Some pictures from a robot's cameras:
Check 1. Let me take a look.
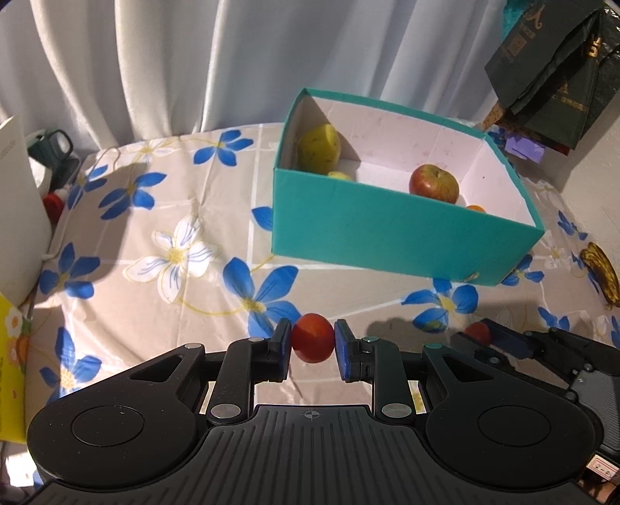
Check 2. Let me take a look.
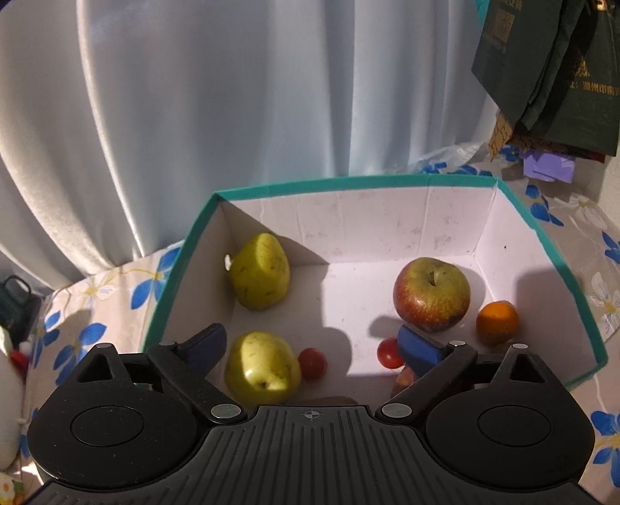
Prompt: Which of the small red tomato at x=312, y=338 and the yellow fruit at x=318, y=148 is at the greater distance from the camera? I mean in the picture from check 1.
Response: It would be the yellow fruit.

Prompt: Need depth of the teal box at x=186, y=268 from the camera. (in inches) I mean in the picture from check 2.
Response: 8 inches.

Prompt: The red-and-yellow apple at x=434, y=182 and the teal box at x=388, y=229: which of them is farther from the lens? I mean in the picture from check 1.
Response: Looks like the red-and-yellow apple.

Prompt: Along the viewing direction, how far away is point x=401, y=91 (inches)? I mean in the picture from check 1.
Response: It's roughly 20 inches from the lens.

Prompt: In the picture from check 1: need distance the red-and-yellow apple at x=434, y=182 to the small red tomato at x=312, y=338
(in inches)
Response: 11 inches or so.

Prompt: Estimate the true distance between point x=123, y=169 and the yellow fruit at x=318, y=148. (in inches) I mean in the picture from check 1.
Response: My estimate is 12 inches.

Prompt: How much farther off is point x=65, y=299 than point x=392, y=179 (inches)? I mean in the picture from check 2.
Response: Something like 3 inches.

